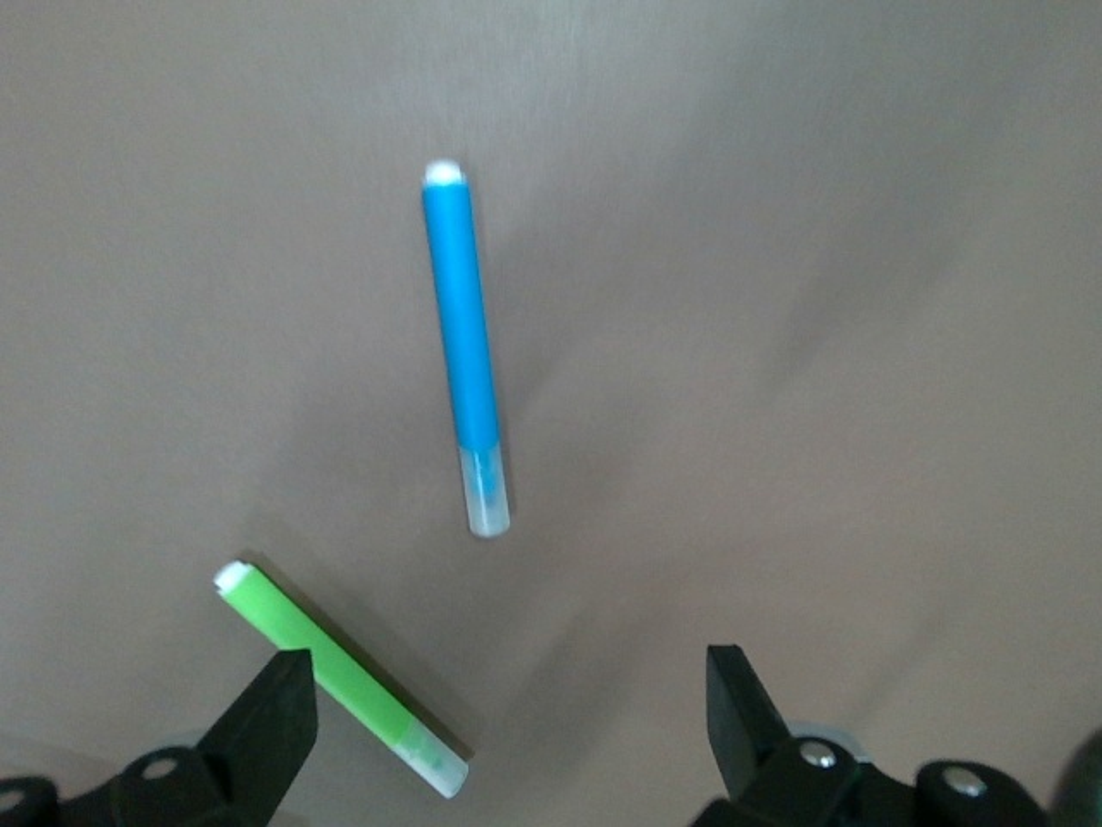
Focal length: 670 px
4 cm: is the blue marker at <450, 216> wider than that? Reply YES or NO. NO
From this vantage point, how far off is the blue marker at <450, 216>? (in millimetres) ~215 mm
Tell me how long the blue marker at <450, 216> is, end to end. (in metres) ~0.132 m
